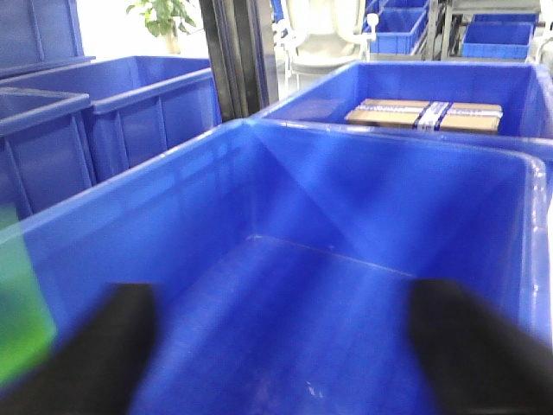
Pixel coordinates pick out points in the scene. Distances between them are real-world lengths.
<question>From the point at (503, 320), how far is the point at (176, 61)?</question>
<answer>0.958 metres</answer>
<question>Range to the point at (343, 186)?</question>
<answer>0.478 metres</answer>
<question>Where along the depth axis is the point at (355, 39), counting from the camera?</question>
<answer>2.130 metres</answer>
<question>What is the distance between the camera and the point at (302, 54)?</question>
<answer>2.252 metres</answer>
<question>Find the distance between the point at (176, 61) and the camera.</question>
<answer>0.949 metres</answer>
